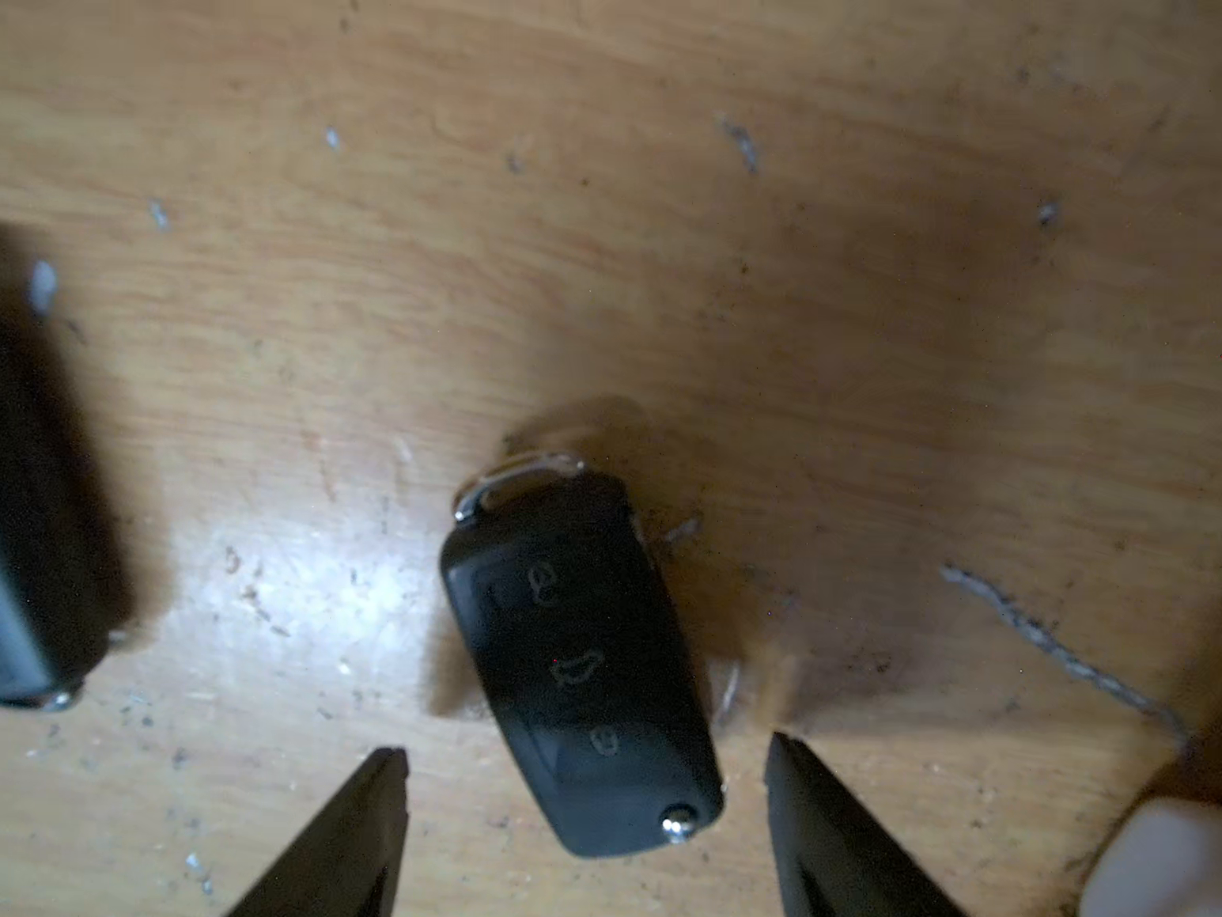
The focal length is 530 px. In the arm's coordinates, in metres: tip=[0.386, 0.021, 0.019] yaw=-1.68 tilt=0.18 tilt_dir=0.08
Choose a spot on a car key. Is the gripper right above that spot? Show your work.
Car key: at (577, 657)
Spot straight below the gripper: (577, 773)
Offset right in the picture: about 0.000 m
Offset up in the picture: about 0.026 m
Picture right, in the arm's axes = (cos(yaw), sin(yaw)) = (cos(-1.68), sin(-1.68)) = (-0.109, -0.994)
Picture up, in the arm's axes = (-sin(yaw), cos(yaw)) = (0.994, -0.109)
Move = offset right * picture right + offset up * picture up = 0.000 * (-0.109, -0.994) + 0.026 * (0.994, -0.109) = (0.026, -0.003) m
Goal = tip + move = (0.386, 0.021) + (0.026, -0.003) = (0.412, 0.018) m
Length of the move = sqrt(0.026^2 + (-0.003)^2) = 0.026 m
Lined up (within 0.02 m)? 0.026 >= 0.02, so no
